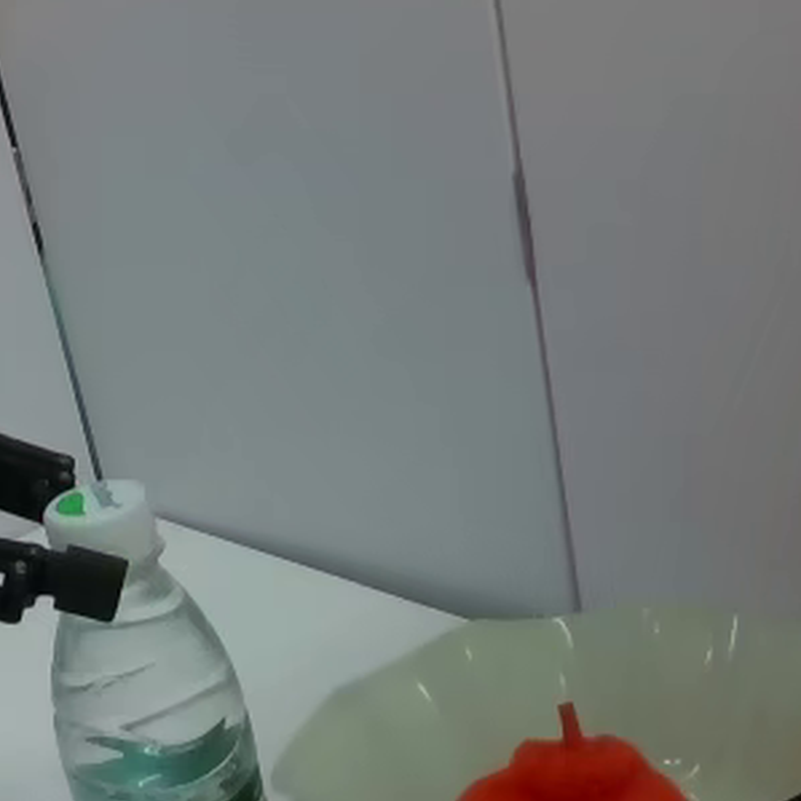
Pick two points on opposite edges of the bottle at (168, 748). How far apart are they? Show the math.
Real size ≈ 5.8 cm
Edge pixels: (66, 772), (251, 729)
Size in pixels = √((251 − 66)² + (772 − 729)²) = 190 px
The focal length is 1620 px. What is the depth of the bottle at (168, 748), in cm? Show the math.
Distance from the camera = focal length × real size ÷ size in pixels = 1620 × 5.8 ÷ 190 = 49.5 cm
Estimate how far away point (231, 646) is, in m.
0.809
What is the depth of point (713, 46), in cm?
56.1
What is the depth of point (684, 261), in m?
0.606
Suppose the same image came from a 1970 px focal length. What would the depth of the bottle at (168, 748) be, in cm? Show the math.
Distance from the camera = focal length × real size ÷ size in pixels = 1970 × 5.8 ÷ 190 = 60.1 cm
